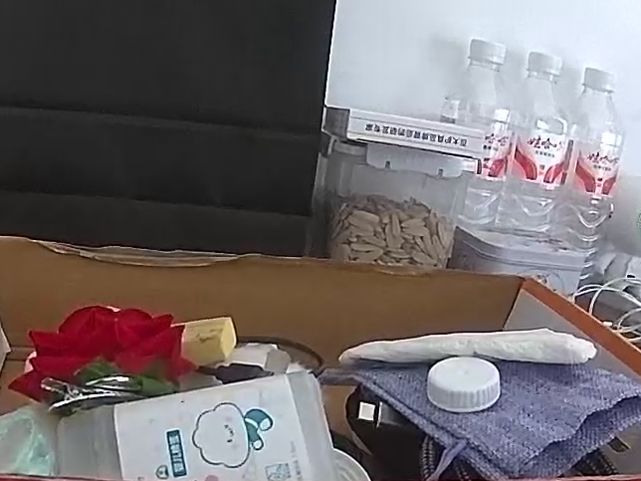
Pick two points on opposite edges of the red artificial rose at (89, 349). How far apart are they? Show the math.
Physical span ≈ 5.0 cm
Edge pixels: (31, 359), (181, 335)
Span in pixels = √((181 - 31)² + (359 - 335)²) = 152 px
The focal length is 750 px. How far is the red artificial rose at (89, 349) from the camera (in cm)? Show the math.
Depth = focal length × physical span / span in pixels = 750 × 5.0 / 152 = 24.7 cm
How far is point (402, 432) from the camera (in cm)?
28.7
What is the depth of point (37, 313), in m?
0.401
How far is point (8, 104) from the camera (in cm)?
51.0
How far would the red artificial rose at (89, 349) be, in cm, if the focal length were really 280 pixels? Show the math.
Depth = focal length × physical span / span in pixels = 280 × 5.0 / 152 = 9.2 cm
